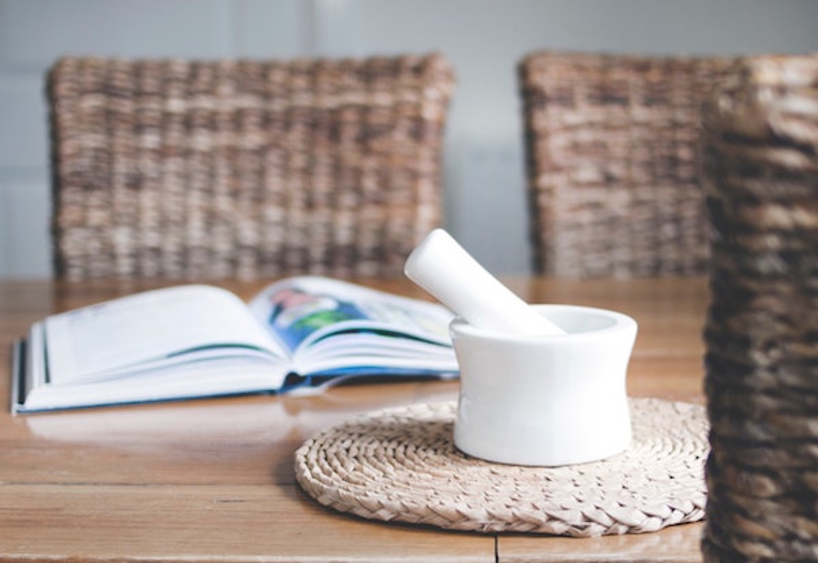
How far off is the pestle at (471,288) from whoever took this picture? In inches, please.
44.9
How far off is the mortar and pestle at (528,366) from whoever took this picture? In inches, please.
43.3
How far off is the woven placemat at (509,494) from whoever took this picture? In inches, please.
40.7
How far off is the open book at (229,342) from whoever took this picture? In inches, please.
54.2
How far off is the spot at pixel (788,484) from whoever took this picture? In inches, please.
31.0
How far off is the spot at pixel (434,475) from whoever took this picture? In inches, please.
42.3
